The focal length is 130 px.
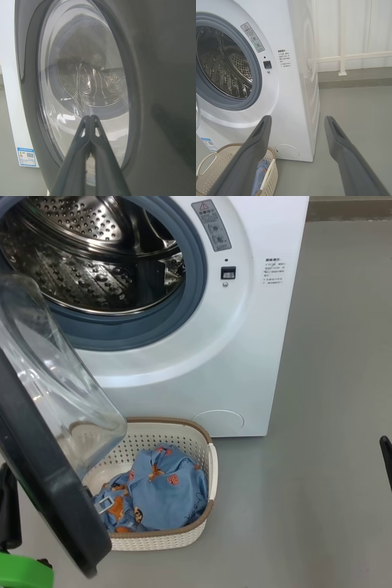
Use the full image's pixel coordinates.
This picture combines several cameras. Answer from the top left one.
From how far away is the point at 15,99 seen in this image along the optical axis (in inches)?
16.20

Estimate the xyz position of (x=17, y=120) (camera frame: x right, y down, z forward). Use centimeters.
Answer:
(-27.7, 7.7, 44.9)

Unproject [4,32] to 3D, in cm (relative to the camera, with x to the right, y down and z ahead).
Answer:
(-23.7, -16.6, 32.0)

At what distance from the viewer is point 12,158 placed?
605mm

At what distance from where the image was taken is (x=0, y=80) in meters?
1.098

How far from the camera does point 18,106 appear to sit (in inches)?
16.65

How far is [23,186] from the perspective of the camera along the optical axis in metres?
0.511

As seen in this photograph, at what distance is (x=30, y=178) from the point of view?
1.776 ft

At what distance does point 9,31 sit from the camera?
32.1 centimetres

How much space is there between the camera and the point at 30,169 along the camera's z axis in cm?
57.3

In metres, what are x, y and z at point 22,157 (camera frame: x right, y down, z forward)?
(-0.305, 0.243, 0.535)

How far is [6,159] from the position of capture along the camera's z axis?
59.4 centimetres
